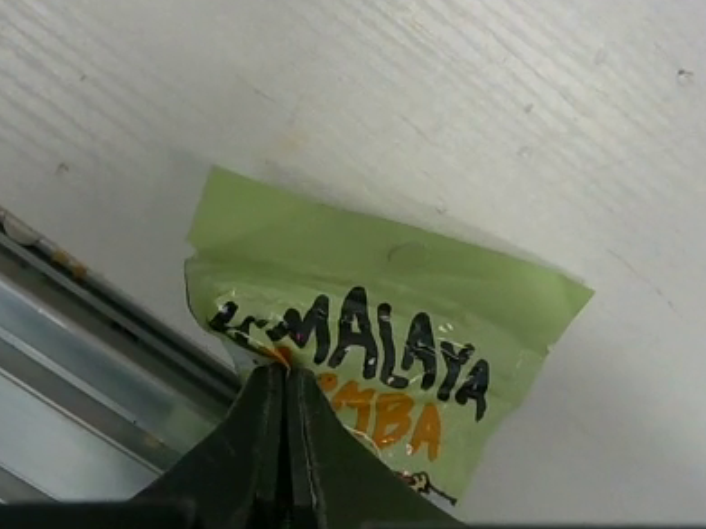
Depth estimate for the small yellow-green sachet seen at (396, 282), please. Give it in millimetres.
153 millimetres

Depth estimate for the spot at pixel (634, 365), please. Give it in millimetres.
171 millimetres

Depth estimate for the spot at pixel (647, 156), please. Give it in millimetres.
157 millimetres

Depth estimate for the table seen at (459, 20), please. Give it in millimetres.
145 millimetres

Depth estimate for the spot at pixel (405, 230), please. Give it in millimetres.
154 millimetres

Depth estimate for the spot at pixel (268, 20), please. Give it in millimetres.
141 millimetres

